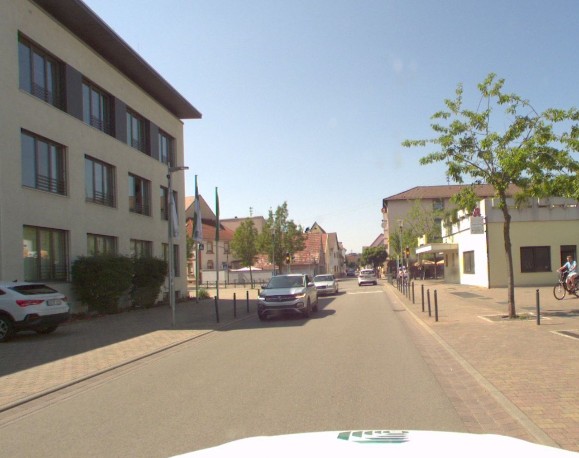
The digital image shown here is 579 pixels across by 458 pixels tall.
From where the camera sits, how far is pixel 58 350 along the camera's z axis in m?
10.7

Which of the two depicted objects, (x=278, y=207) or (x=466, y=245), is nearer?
(x=466, y=245)

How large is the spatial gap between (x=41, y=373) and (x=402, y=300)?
55.0 ft

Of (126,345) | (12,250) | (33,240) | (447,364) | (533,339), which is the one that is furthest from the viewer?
(33,240)

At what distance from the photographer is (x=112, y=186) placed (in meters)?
22.4

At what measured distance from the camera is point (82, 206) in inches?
782

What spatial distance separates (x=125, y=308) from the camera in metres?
20.4

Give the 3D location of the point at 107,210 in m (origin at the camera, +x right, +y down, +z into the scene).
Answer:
(-7.80, -0.73, 21.54)

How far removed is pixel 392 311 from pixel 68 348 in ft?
35.5

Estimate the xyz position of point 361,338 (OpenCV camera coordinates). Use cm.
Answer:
(169, 247, 976)

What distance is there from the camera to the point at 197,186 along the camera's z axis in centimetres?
2591

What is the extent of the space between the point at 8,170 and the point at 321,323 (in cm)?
1130

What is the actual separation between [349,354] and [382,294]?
20.3m

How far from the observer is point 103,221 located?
2118 cm

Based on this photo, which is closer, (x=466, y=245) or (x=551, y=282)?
(x=551, y=282)

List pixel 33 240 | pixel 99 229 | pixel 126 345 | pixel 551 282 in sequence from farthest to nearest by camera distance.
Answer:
pixel 551 282 > pixel 99 229 > pixel 33 240 > pixel 126 345

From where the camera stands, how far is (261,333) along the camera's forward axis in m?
11.7

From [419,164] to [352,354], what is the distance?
23.7 ft

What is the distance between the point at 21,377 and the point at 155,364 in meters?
1.96

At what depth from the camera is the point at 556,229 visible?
2409cm

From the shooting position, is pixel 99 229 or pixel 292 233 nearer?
pixel 99 229

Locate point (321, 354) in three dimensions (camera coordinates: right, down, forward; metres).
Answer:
(0.63, 2.28, 7.90)

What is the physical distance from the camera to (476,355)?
6908 mm
